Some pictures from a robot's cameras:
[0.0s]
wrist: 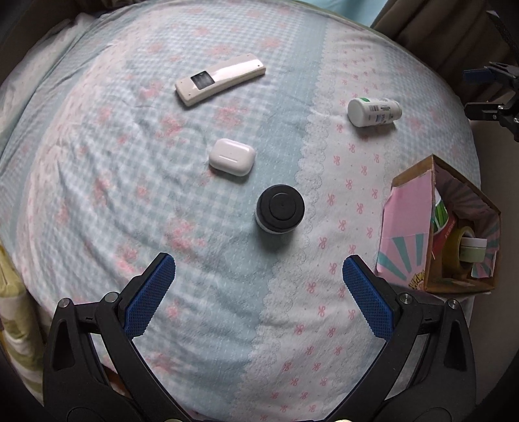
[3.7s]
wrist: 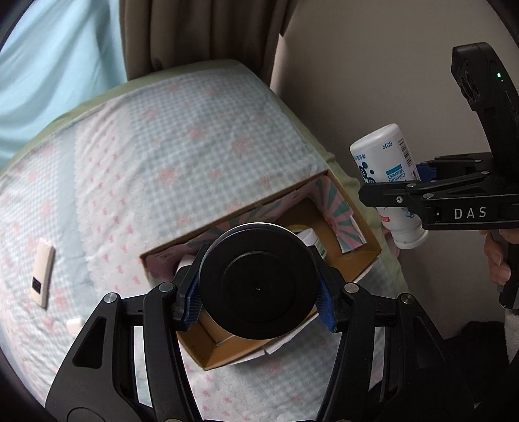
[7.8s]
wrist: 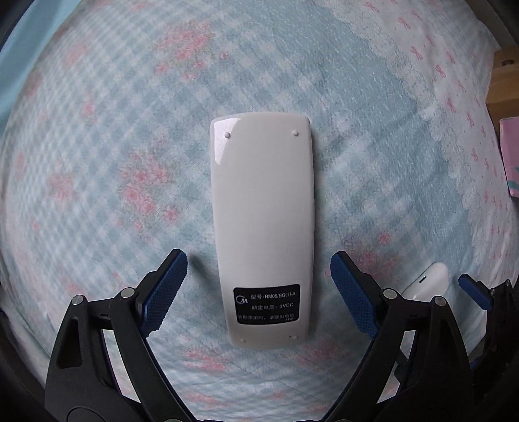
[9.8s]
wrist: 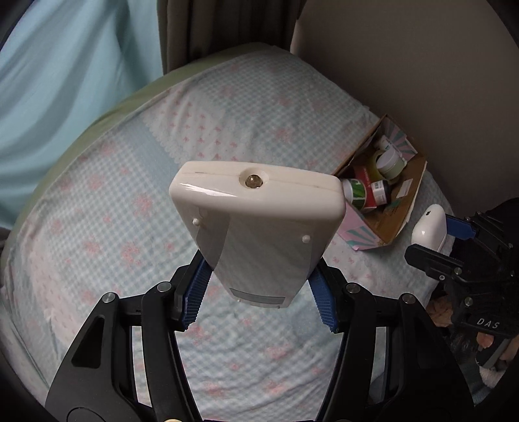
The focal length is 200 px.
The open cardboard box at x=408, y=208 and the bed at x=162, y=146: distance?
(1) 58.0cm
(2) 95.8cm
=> (1)
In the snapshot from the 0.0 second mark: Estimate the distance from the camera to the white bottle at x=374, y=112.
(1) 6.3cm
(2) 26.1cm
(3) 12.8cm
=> (2)
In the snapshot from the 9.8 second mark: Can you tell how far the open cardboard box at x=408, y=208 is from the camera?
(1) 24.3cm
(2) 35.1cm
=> (2)
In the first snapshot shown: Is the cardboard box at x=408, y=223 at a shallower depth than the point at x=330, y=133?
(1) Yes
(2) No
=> (1)
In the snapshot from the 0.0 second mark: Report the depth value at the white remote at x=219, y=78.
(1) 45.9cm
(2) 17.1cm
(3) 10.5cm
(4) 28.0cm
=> (4)
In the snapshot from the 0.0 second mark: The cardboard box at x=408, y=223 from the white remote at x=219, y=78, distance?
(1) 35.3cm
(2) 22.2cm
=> (1)
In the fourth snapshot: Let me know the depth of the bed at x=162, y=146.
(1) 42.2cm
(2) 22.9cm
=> (1)
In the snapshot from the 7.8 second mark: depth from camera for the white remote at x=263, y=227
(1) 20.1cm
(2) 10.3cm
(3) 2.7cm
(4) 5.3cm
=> (2)
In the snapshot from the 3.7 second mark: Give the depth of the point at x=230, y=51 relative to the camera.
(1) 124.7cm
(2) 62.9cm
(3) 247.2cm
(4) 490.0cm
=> (2)
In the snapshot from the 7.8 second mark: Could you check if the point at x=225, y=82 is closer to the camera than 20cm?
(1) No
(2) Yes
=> (2)
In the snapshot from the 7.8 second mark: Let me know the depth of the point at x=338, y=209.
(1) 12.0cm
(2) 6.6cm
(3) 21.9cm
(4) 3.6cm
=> (1)
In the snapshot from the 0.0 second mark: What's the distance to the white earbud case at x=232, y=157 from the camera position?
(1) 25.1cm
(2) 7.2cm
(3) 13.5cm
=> (1)
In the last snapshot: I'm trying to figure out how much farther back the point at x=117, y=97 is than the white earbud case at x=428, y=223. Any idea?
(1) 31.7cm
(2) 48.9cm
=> (2)
